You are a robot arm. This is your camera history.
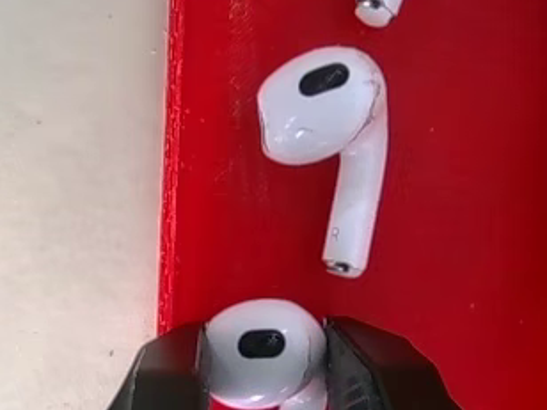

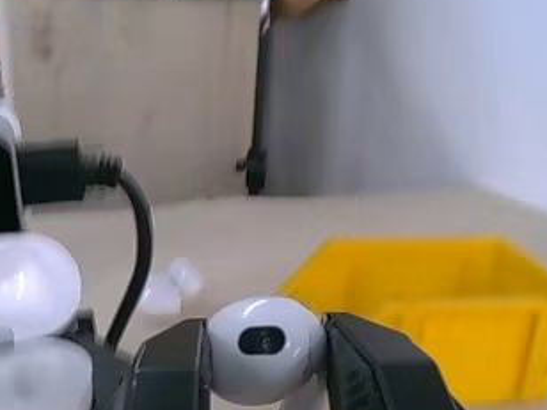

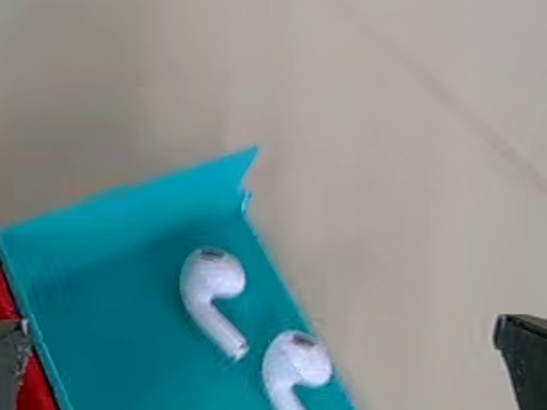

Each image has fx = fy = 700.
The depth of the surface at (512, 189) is 0.260 metres.
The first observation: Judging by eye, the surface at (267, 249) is 0.110 metres from the camera.
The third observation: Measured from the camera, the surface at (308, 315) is 0.216 metres away.
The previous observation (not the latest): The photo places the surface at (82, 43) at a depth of 1.136 metres.
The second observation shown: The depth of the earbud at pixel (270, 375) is 0.095 metres.
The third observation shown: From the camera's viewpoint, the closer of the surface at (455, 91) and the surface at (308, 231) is the surface at (308, 231).
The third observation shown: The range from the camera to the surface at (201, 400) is 0.192 metres.
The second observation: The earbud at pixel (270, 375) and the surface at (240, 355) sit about 0.005 metres from each other.
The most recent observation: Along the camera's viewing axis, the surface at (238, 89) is 0.252 metres out.
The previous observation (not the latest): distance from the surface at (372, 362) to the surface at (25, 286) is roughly 0.098 metres
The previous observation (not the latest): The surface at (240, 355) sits 0.095 metres from the camera.
